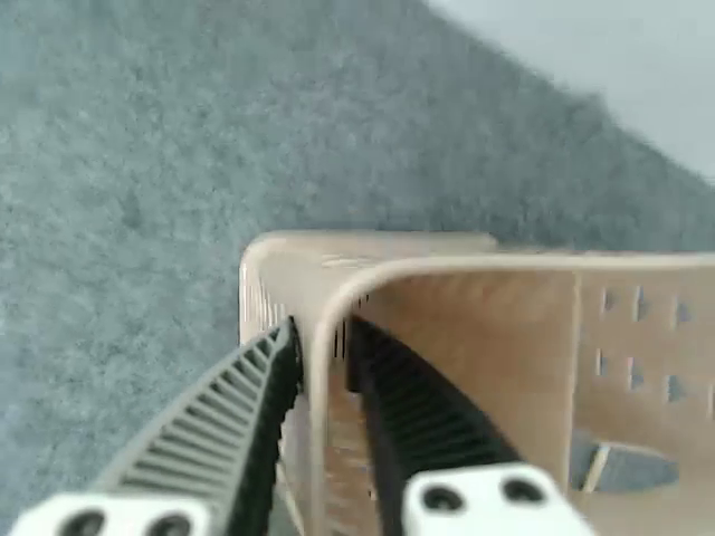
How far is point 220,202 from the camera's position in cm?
26.6

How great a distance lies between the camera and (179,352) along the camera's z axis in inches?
9.73

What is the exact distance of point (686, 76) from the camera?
28.3 centimetres

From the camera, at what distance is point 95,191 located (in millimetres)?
254

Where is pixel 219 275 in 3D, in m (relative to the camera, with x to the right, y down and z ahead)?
(-0.070, 0.002, 0.258)

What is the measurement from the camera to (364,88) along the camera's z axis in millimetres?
294

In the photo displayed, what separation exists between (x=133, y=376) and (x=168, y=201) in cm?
8.9

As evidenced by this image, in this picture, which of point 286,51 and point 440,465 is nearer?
point 440,465

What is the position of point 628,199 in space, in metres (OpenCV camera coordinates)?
(0.169, -0.044, 0.315)

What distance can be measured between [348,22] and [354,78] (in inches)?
1.41

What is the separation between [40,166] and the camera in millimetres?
251

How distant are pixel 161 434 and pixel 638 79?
1.057ft

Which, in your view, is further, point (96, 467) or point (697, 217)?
point (697, 217)

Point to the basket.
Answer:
(469, 324)

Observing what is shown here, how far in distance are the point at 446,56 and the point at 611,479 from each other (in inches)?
10.34

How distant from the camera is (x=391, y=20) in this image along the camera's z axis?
0.306m

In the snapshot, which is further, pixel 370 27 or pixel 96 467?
pixel 370 27

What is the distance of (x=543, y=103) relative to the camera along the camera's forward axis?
317mm
